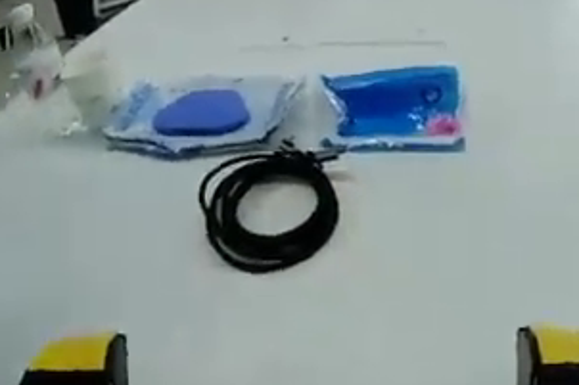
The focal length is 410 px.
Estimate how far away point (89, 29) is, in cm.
307.3
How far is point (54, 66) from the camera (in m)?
0.404
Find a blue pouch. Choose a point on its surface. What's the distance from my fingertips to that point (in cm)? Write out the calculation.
Where the fingertips would meet: at (352, 331), depth: about 12.8 cm
Blue pouch: at (403, 106), depth: about 36.9 cm
Forward = object depth - fingertip depth = 36.9 - 12.8 = 24.1 cm
Right of the fingertips: about 6.8 cm
Down from the fingertips: about -11.2 cm
Total distance = sqrt(forward^2 + right^2 + down^2) = sqrt(24.1^2 + 6.8^2 + (-11.2)^2) = 27.4 cm
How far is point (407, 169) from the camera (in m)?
0.331
